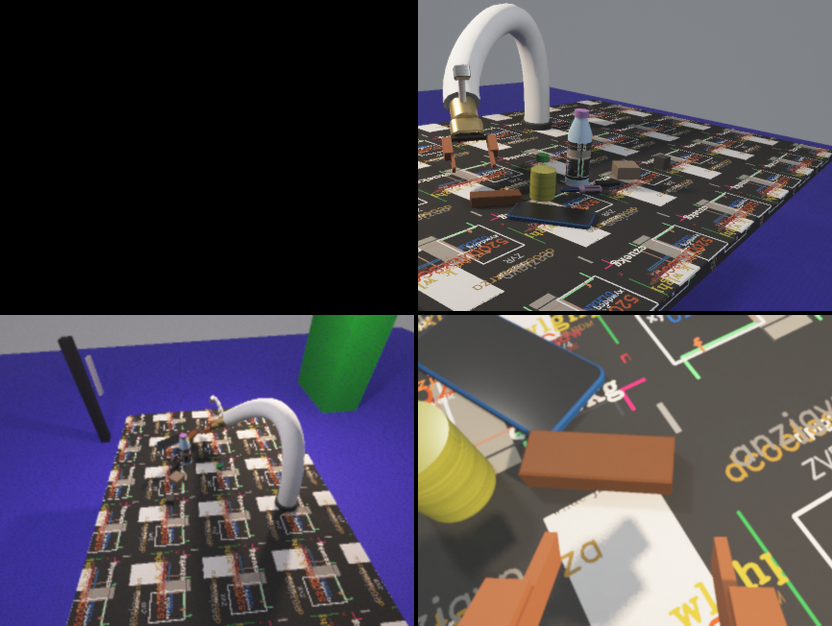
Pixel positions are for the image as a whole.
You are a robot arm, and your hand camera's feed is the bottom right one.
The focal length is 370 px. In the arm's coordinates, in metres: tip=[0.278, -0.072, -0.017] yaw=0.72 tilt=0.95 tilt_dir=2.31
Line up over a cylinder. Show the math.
Cylinder: at (430, 463)
Where the gripper would land if lowered straight down: (642, 569)
Error right in the picture ≈ -0.099 m
Error up in the picture ≈ 0.037 m
Picture right, in the arm's axes = (cos(yaw), sin(yaw)) = (cos(0.72), sin(0.72)) = (0.752, 0.659)
Picture up, in the arm's axes = (-sin(yaw), cos(yaw)) = (-0.659, 0.752)
Move = error right * picture right + error up * picture up = -0.099 * (0.752, 0.659) + 0.037 * (-0.659, 0.752) = (-0.099, -0.037) m
Target = tip + move = (0.278, -0.072) + (-0.099, -0.037) = (0.179, -0.109) m
Length of the move = sqrt((-0.099)^2 + (-0.037)^2) = 0.106 m
Already lined up (within 0.02 m)? 0.106 >= 0.02, so no
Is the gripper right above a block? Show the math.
Block: at (598, 462)
Where the gripper would land if lowered straight down: (642, 569)
Error right in the picture ≈ -0.026 m
Error up in the picture ≈ 0.056 m
Picture right, in the arm's axes = (cos(yaw), sin(yaw)) = (cos(0.72), sin(0.72)) = (0.752, 0.659)
Picture up, in the arm's axes = (-sin(yaw), cos(yaw)) = (-0.659, 0.752)
Move = error right * picture right + error up * picture up = -0.026 * (0.752, 0.659) + 0.056 * (-0.659, 0.752) = (-0.056, 0.025) m
Target = tip + move = (0.278, -0.072) + (-0.056, 0.025) = (0.222, -0.047) m
Length of the move = sqrt((-0.056)^2 + 0.025^2) = 0.061 m
Lined up (within 0.02 m)? 0.061 >= 0.02, so no
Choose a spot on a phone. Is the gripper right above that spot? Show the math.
Phone: at (507, 370)
Where the gripper would land if lowered straight down: (642, 569)
Error right in the picture ≈ -0.102 m
Error up in the picture ≈ 0.136 m
Picture right, in the arm's axes = (cos(yaw), sin(yaw)) = (cos(0.72), sin(0.72)) = (0.752, 0.659)
Picture up, in the arm's axes = (-sin(yaw), cos(yaw)) = (-0.659, 0.752)
Move = error right * picture right + error up * picture up = -0.102 * (0.752, 0.659) + 0.136 * (-0.659, 0.752) = (-0.166, 0.035) m
Target = tip + move = (0.278, -0.072) + (-0.166, 0.035) = (0.112, -0.037) m
Length of the move = sqrt((-0.166)^2 + 0.035^2) = 0.170 m
Lined up (within 0.02 m)? 0.170 >= 0.02, so no
